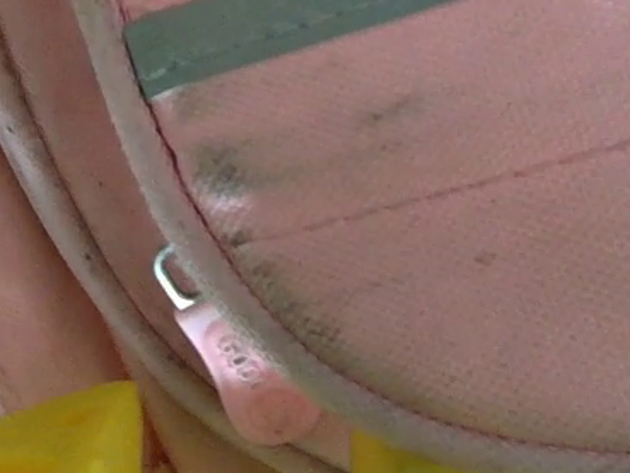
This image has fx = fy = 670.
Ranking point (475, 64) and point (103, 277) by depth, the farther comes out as point (103, 277).
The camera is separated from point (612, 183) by 3.0 in.
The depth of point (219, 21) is 2.9 in.
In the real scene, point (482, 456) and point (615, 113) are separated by 1.5 in, point to point.
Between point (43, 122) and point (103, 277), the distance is 0.9 in.
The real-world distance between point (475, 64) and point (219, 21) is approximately 1.1 in.
